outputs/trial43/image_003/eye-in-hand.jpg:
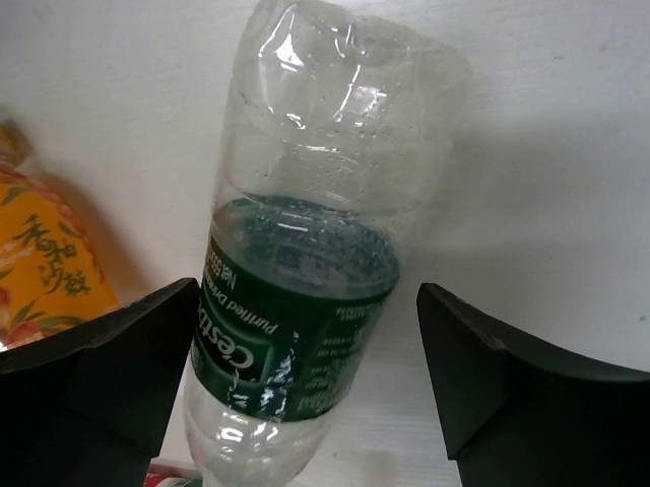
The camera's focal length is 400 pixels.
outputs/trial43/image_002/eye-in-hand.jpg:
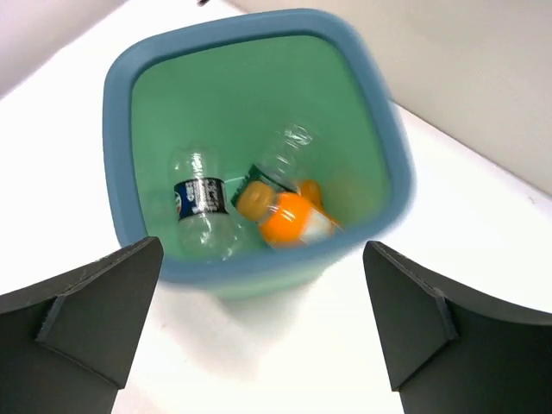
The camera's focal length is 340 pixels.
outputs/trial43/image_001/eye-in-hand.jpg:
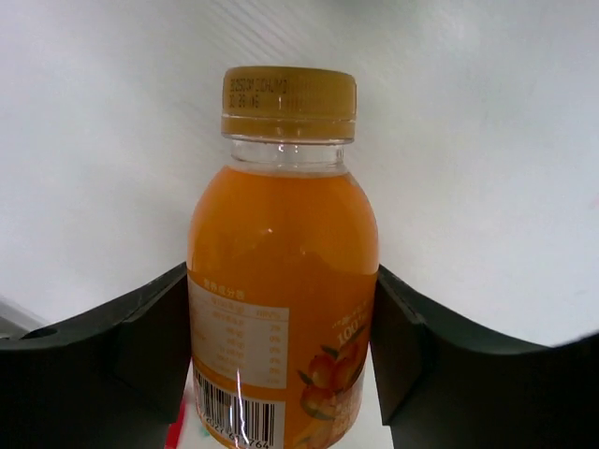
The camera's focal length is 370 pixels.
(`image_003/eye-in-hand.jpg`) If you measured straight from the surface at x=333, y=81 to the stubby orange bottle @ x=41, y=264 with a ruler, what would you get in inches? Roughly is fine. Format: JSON {"estimate_in": 5}
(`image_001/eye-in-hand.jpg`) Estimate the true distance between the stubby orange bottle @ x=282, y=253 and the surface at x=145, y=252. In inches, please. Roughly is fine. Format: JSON {"estimate_in": 6}
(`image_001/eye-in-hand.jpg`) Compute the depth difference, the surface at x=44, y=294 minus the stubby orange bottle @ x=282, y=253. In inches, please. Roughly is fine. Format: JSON {"estimate_in": 6}
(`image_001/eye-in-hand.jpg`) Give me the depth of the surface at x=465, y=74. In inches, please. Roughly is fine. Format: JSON {"estimate_in": 7}
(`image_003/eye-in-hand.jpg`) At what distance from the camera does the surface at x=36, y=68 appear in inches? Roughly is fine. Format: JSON {"estimate_in": 6}
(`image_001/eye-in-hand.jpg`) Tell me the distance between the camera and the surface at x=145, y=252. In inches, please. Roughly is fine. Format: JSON {"estimate_in": 9}
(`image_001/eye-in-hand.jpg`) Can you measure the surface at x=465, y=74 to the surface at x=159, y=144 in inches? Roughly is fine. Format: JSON {"estimate_in": 6}
